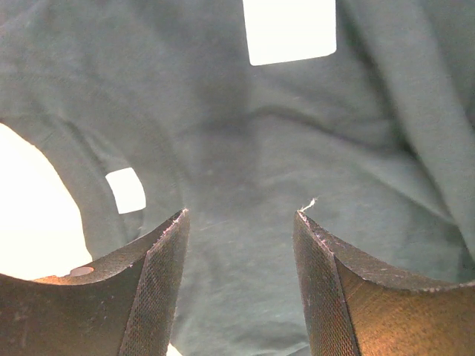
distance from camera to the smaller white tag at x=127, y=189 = 21 cm.
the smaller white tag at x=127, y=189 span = 3 cm.
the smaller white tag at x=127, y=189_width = 2 cm.
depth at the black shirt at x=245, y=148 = 20 cm.
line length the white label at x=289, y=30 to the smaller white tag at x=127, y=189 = 15 cm.
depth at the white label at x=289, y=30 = 17 cm.
